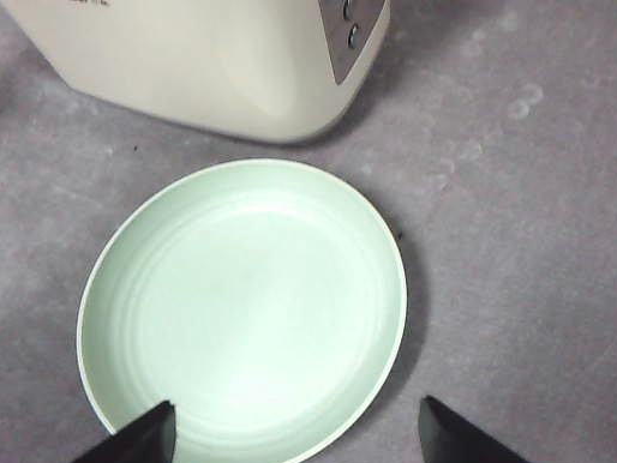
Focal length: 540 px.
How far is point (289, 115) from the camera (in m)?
0.339
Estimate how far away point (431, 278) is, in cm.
32.5
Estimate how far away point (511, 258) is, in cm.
31.9
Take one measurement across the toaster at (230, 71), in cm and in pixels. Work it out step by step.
Physical size ≈ 23.0 cm
Edge pixels: (57, 71), (367, 71)
Apparent size = 367 − 57 = 310 px
